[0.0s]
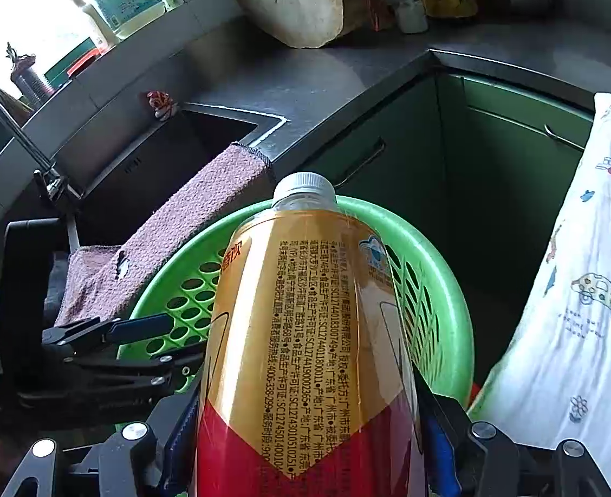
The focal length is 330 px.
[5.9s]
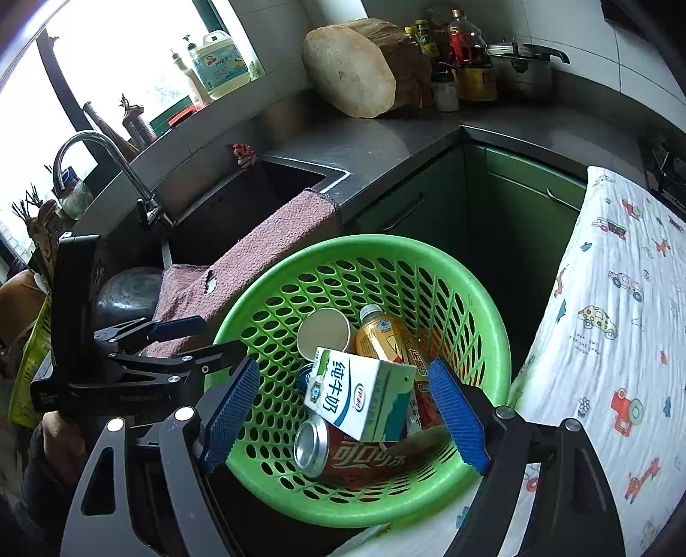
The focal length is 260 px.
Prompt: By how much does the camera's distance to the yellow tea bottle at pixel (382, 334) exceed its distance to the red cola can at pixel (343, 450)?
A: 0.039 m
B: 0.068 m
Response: B

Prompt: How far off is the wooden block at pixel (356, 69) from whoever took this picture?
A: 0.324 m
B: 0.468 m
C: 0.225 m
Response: B

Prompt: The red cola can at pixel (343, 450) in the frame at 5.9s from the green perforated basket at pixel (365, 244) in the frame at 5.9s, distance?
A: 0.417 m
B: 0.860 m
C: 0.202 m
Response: C

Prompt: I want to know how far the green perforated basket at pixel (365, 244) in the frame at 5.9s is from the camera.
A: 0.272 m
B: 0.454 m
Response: A

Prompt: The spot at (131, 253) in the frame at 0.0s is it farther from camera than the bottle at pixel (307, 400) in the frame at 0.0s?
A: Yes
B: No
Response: A

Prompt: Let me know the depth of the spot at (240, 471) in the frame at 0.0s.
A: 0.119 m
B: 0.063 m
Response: B

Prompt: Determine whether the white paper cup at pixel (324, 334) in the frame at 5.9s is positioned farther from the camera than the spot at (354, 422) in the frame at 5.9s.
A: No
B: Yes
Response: B

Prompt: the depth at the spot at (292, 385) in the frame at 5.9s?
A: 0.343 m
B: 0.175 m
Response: A

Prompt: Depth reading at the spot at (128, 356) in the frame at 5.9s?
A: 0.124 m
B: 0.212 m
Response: A

